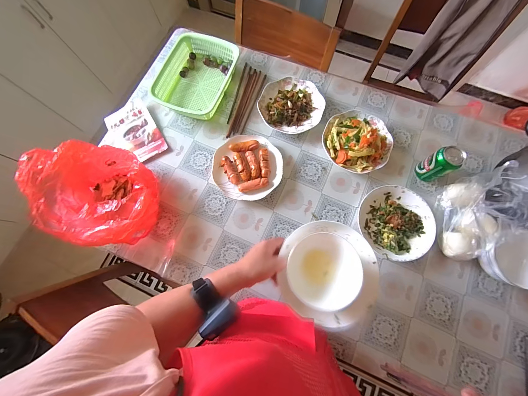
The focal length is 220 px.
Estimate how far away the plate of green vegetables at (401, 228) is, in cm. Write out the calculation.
Edges: (357, 223), (435, 223)
Physical size ~ 21.4 cm
Apparent size = 435 - 357 = 78 px
Depth = focal length * physical size / apparent size = 220 * 21.4 / 78 = 60.4 cm
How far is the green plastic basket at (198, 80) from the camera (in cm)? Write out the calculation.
Edges: (213, 36), (177, 112)
Physical size ~ 27.8 cm
Apparent size = sqrt((213 - 177)**2 + (112 - 36)**2) = 84 px
Depth = focal length * physical size / apparent size = 220 * 27.8 / 84 = 72.8 cm
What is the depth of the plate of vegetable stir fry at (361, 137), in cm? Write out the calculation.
Edges: (321, 141), (393, 141)
Physical size ~ 21.2 cm
Apparent size = 393 - 321 = 72 px
Depth = focal length * physical size / apparent size = 220 * 21.2 / 72 = 64.8 cm
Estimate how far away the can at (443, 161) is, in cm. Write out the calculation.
Edges: (415, 174), (465, 151)
Physical size ~ 15.0 cm
Apparent size = sqrt((465 - 415)**2 + (174 - 151)**2) = 55 px
Depth = focal length * physical size / apparent size = 220 * 15.0 / 55 = 60.0 cm
